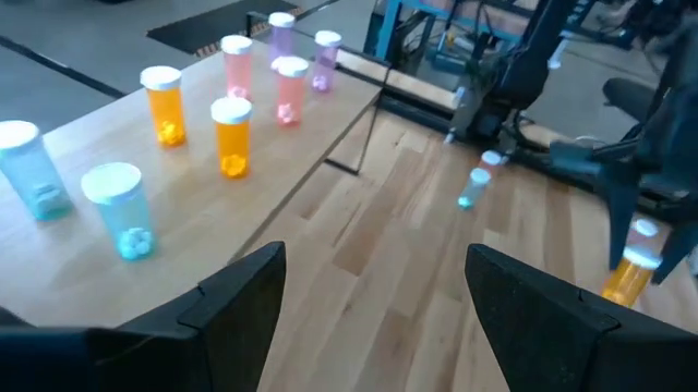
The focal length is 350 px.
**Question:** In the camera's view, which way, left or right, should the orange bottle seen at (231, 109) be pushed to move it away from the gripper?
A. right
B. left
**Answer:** B.

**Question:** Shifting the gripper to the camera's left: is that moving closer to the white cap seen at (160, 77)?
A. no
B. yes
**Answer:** B.

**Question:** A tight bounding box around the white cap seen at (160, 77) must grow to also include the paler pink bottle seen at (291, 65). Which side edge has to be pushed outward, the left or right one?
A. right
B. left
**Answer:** A.

